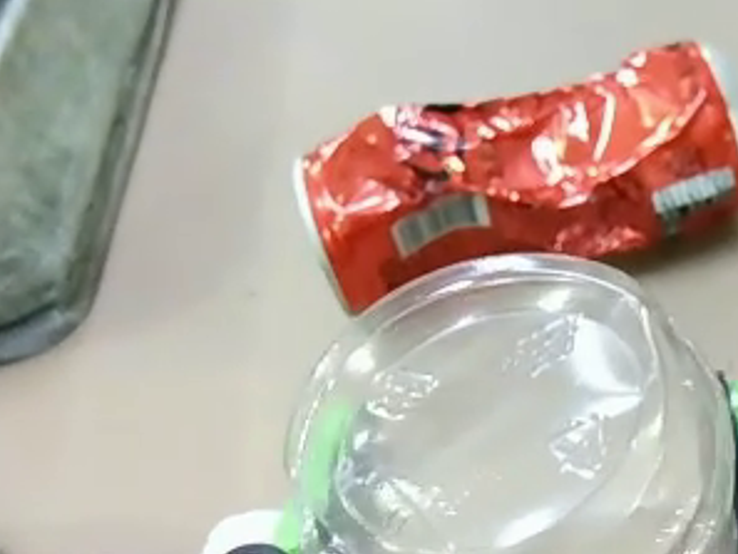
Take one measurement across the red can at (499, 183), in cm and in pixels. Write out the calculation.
Real size ≈ 11.6 cm
Endpoints: (311, 226), (735, 131)
Apparent size = sqrt((735 - 311)^2 + (226 - 131)^2) = 435 px
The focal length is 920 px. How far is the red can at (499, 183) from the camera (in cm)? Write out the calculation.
Distance from the camera = focal length * real size / apparent size = 920 * 11.6 / 435 = 24.5 cm
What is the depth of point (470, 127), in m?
0.255
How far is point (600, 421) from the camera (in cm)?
12.2
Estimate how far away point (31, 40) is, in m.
0.312
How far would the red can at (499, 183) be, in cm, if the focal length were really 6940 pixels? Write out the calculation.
Distance from the camera = focal length * real size / apparent size = 6940 * 11.6 / 435 = 185.1 cm
